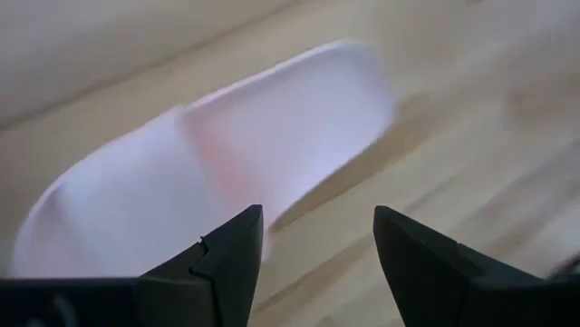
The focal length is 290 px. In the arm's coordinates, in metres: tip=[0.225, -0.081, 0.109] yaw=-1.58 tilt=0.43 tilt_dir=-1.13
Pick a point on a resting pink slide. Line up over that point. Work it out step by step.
Resting pink slide: at (240, 149)
Where the gripper would land: (257, 175)
Error right in the image ≈ -0.010 m
Error up in the image ≈ 0.018 m
Image right, in the arm's axes = (cos(yaw), sin(yaw)) = (cos(-1.58), sin(-1.58)) = (-0.009, -1.000)
Image up, in the arm's axes = (-sin(yaw), cos(yaw)) = (1.000, -0.009)
Move = error right * image right + error up * image up = -0.010 * (-0.009, -1.000) + 0.018 * (1.000, -0.009) = (0.018, 0.010) m
Target = tip + move = (0.225, -0.081) + (0.018, 0.010) = (0.243, -0.071) m
Distance to move = sqrt(0.018^2 + 0.010^2) = 0.021 m
Already lined up (within 0.02 m)? 0.021 >= 0.02, so no
